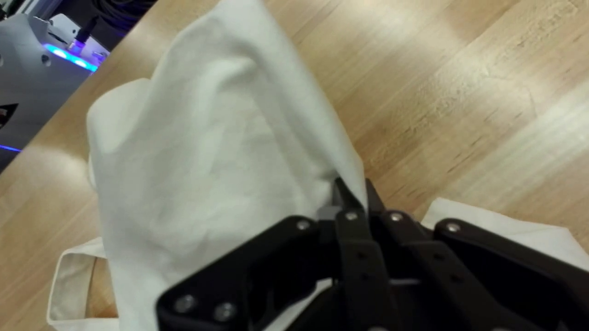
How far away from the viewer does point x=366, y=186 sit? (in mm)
156 millimeters
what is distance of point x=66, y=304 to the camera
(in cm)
27 centimeters
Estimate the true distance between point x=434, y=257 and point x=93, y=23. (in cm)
48 centimeters
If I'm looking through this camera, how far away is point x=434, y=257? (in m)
0.10 meters
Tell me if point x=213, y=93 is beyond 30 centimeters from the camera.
No
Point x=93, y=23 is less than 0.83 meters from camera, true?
Yes
